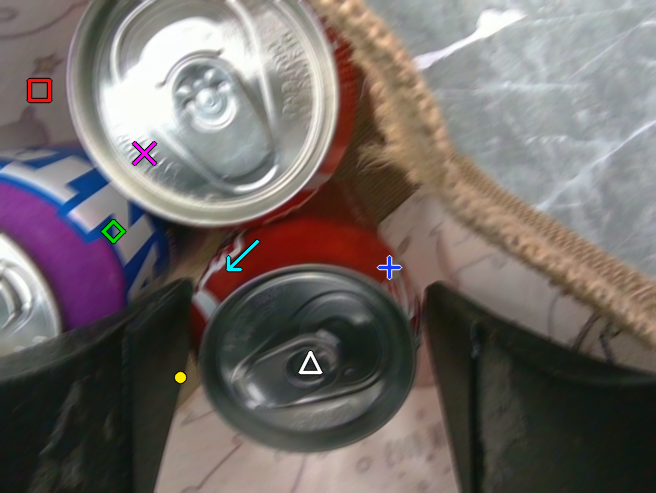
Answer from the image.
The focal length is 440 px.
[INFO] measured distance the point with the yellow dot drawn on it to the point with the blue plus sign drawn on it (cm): 7
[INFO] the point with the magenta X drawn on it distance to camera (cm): 9
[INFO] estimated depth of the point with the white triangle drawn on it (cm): 11
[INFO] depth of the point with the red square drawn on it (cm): 14
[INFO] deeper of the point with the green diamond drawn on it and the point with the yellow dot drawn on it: point with the yellow dot drawn on it
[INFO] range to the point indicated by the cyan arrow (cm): 11
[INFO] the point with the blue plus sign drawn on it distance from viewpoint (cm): 12
